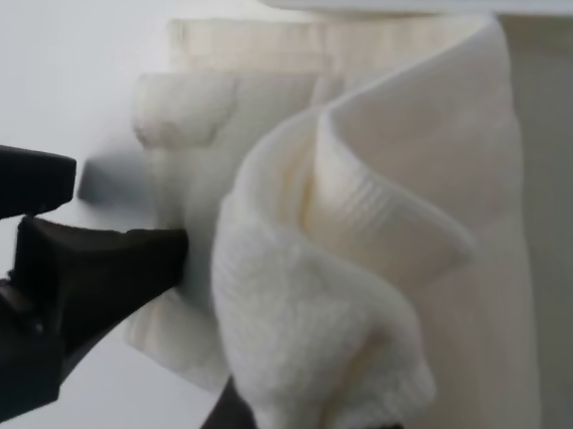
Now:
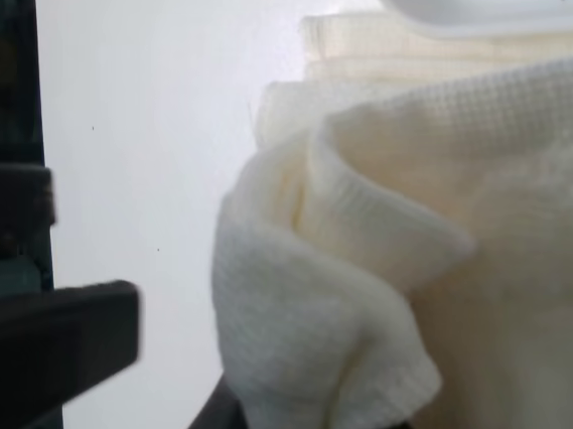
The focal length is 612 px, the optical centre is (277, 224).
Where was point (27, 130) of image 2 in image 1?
out of view
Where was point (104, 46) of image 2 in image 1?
out of view
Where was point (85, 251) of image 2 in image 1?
out of view
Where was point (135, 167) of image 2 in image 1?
out of view
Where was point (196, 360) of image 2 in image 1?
hidden
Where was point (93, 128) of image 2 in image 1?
out of view
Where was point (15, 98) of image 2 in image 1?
out of view
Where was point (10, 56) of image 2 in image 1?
out of view
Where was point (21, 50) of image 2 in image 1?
out of view
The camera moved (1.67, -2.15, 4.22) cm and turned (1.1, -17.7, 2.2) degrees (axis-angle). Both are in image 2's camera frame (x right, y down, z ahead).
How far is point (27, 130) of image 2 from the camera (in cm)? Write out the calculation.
Same point in image 1: out of view, so can't triangulate
Depth by eye ~ 192.4 cm
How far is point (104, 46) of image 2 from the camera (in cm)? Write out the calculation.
Same point in image 1: out of view, so can't triangulate
Depth by eye ~ 33.6 cm
